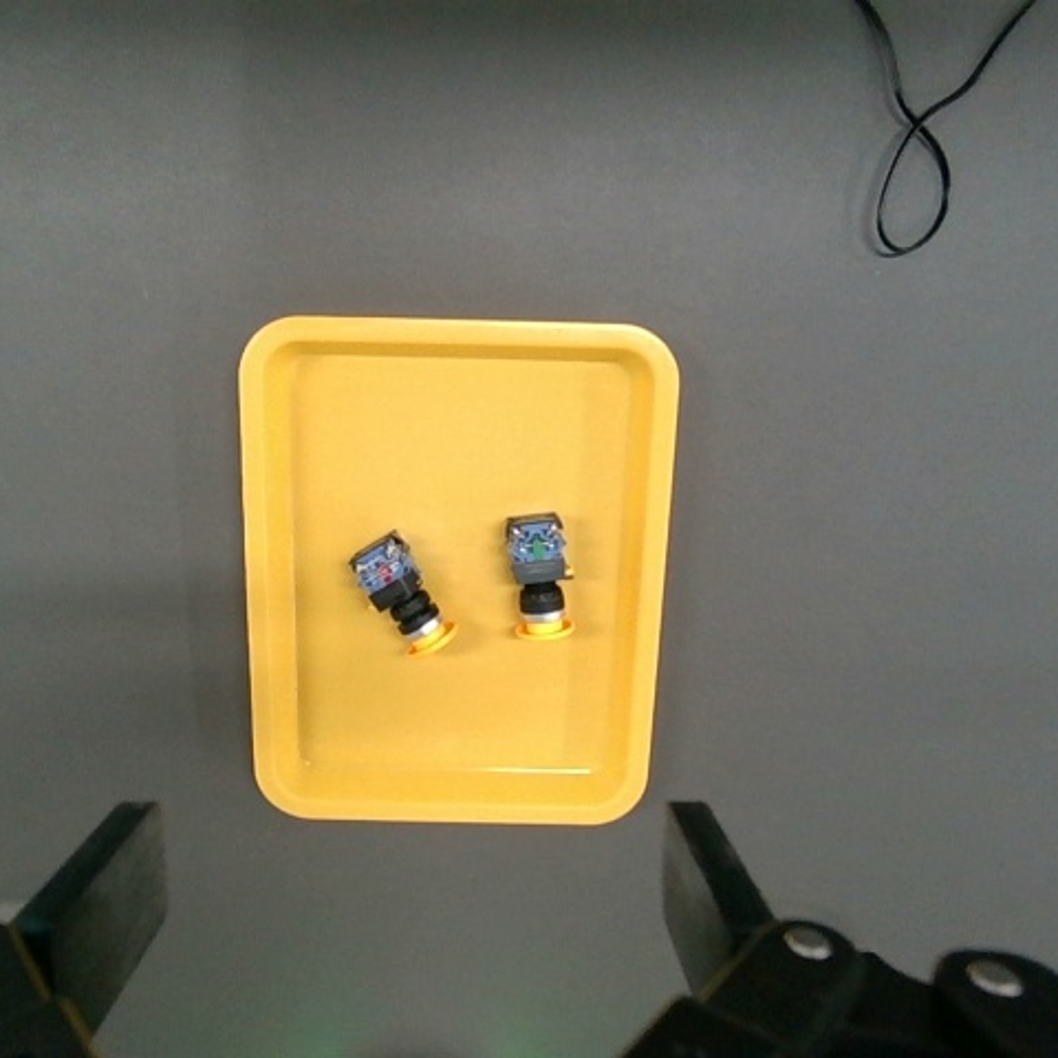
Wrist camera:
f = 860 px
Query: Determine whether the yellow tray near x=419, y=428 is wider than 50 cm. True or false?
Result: False.
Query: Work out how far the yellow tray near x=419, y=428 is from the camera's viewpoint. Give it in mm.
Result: It's roughly 547 mm from the lens.
